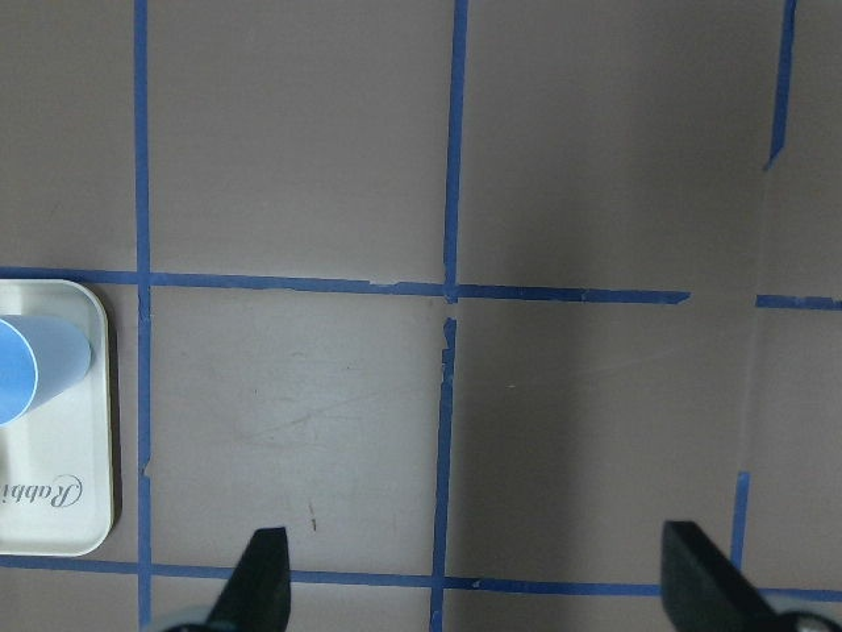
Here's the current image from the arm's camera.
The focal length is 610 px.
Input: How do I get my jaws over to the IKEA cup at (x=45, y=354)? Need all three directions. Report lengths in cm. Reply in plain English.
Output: Seen from the gripper's frame, the fingertips reach the IKEA cup at (x=45, y=354) by moving 27.1 cm to the left, 0.4 cm up and 25.1 cm forward.
